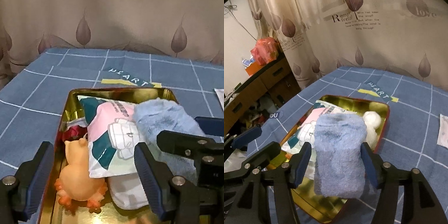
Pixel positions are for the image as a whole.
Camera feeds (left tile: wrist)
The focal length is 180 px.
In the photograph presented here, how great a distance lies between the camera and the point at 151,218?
0.608 ft

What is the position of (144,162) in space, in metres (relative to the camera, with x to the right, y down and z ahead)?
(0.019, 0.029, 0.101)

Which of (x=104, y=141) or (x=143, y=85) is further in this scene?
(x=143, y=85)

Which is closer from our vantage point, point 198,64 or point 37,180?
point 37,180

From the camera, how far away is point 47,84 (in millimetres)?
390

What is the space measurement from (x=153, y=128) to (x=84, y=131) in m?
0.09

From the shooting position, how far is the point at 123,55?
49.6 centimetres

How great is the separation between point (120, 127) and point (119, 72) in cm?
27.2

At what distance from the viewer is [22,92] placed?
0.36m

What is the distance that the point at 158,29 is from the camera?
461mm

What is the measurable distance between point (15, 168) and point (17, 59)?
0.45 m

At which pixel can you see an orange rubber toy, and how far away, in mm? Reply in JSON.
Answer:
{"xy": [77, 178], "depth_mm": 179}

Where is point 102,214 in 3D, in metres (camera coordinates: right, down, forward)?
(-0.008, 0.122, 0.189)

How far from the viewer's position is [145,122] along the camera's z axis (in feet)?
0.60

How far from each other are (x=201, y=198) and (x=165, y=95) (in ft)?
0.81

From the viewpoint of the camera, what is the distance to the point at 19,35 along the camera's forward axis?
487 millimetres

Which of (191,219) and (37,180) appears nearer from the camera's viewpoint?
(191,219)

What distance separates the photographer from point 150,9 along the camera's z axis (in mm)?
425
